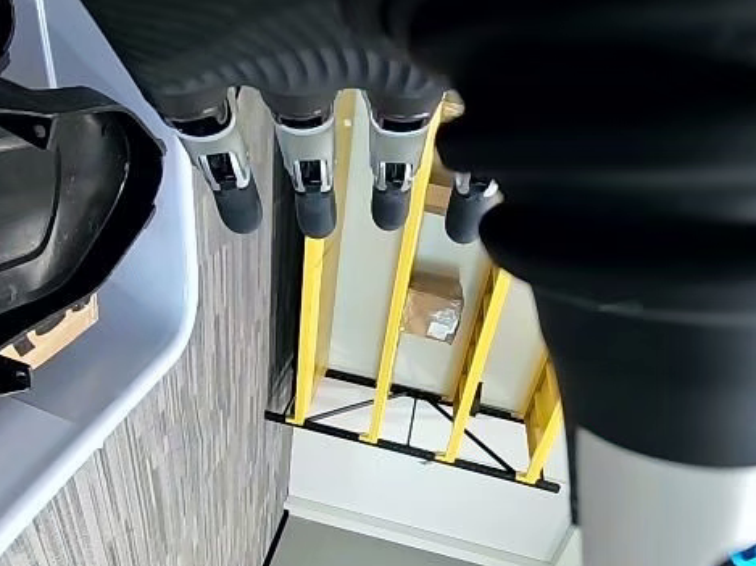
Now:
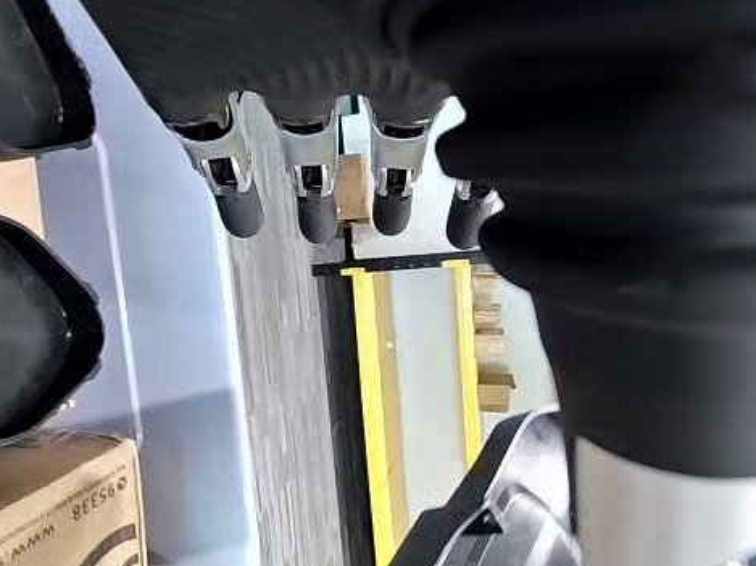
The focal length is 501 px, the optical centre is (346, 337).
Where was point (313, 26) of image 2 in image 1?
on the gripper
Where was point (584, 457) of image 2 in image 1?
on the gripper
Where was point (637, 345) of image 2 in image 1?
on the gripper
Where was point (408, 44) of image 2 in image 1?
on the gripper
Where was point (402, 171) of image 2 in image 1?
on the gripper
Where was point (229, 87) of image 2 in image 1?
on the gripper
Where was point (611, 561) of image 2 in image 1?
on the gripper
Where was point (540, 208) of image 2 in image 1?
on the gripper
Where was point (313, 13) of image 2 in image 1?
on the gripper
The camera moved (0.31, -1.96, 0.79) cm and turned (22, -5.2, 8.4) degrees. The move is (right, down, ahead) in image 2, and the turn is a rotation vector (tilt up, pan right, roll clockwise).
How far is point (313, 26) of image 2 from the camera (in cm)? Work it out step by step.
Match in image 1: it moves with the camera, so can't triangulate
Estimated depth ≈ 7.4 cm
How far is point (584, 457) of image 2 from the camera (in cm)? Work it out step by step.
Match in image 1: it moves with the camera, so can't triangulate
Estimated depth ≈ 7.0 cm
